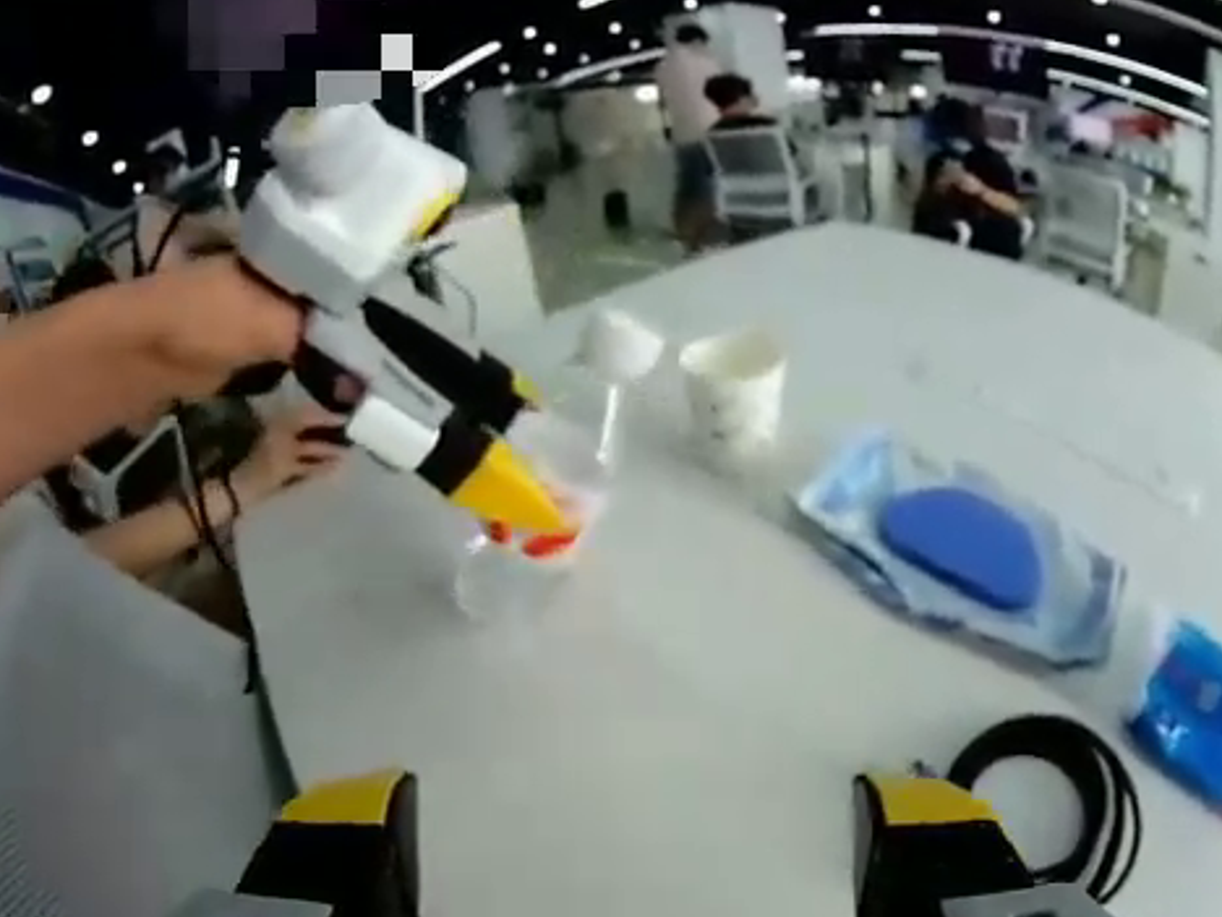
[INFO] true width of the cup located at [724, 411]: 6.2 cm.
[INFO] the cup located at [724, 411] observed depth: 34.4 cm.
